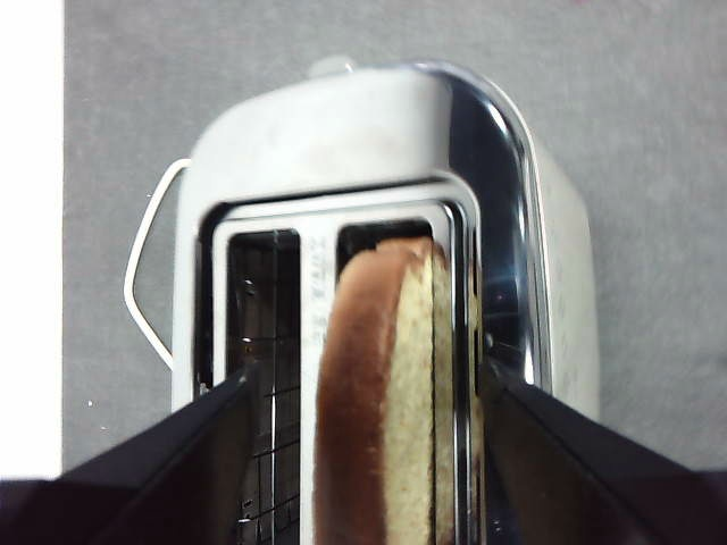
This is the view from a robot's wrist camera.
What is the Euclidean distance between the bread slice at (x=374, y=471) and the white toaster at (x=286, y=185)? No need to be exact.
11 centimeters

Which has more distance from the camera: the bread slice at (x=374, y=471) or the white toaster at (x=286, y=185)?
the white toaster

